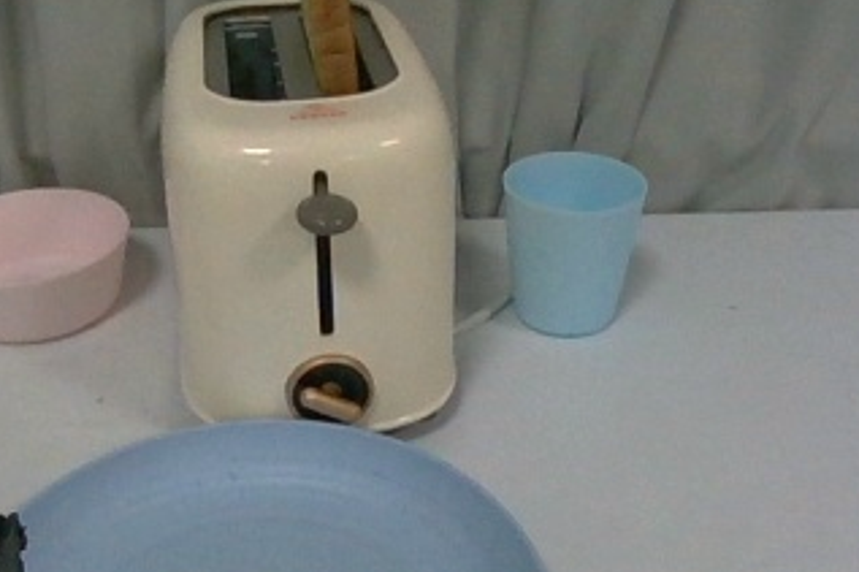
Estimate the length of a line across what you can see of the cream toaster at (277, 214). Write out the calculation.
Actual span ≈ 12.5 cm
Edges: (169, 214), (453, 214)
Span in pixels = 453 − 169 = 284 px
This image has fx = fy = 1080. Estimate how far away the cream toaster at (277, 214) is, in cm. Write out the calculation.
Depth = focal length × actual span / span in pixels = 1080 × 12.5 / 284 = 47.5 cm
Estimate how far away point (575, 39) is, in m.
0.615
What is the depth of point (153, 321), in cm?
61.7
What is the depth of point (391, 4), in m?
0.594
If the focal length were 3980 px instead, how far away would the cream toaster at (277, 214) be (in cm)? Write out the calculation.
Depth = focal length × actual span / span in pixels = 3980 × 12.5 / 284 = 175.2 cm
